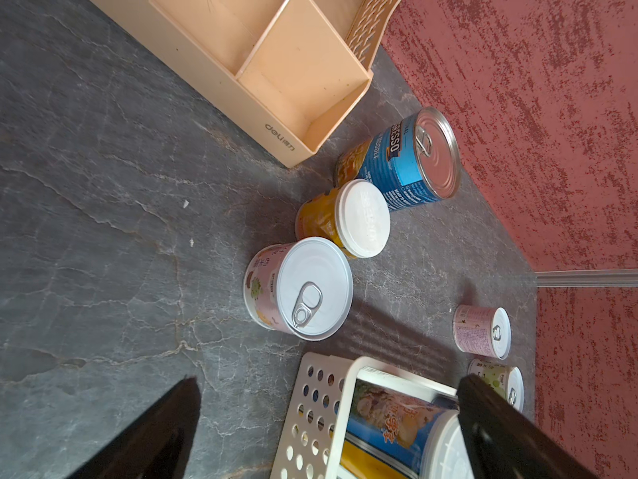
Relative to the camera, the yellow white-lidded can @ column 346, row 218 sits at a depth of twenty-two centimetres.
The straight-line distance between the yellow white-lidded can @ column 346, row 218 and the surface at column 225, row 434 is nineteen centimetres.
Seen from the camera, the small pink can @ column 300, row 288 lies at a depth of twenty-one centimetres.
